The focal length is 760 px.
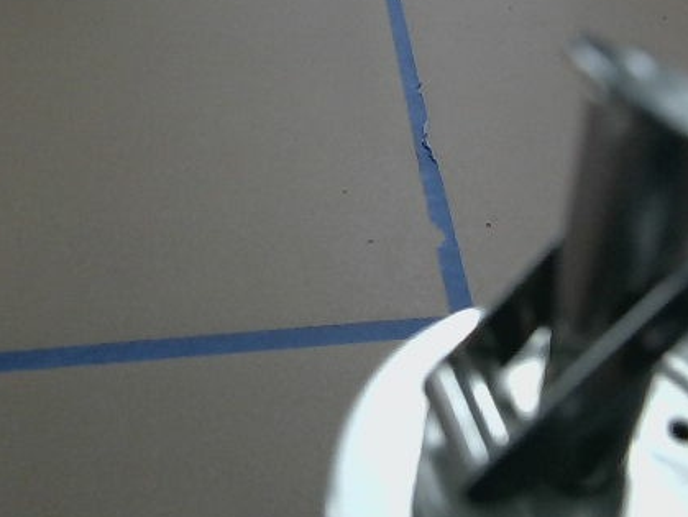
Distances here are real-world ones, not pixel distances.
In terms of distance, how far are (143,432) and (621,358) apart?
7.31 inches

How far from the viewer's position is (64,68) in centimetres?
44.8

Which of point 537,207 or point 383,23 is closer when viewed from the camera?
point 537,207

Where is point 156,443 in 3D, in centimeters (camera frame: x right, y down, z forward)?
(-6.4, 6.4, 26.9)

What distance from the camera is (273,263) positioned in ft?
1.085

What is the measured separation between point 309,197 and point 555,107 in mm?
151

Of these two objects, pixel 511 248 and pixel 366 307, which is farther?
pixel 511 248

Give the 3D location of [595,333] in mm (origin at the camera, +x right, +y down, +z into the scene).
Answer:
(51, 15, 152)

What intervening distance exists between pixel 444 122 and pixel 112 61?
198mm

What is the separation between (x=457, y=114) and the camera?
0.408 m

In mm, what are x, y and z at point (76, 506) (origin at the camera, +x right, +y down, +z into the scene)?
(-86, 80, 254)

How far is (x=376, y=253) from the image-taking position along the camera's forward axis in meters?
0.333

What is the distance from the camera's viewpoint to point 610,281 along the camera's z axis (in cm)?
14.5

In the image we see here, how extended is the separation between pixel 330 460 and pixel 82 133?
232 mm

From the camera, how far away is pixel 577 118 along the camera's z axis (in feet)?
1.317

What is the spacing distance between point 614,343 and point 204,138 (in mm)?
295

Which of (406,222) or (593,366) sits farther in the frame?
(406,222)

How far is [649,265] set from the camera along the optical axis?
0.140m

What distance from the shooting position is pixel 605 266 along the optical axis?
5.71 inches

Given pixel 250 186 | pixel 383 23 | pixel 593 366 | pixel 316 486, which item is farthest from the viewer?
pixel 383 23

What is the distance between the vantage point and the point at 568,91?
42.1cm

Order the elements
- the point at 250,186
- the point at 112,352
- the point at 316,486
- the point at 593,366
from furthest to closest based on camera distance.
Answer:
1. the point at 250,186
2. the point at 112,352
3. the point at 316,486
4. the point at 593,366

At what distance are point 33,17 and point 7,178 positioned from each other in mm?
163
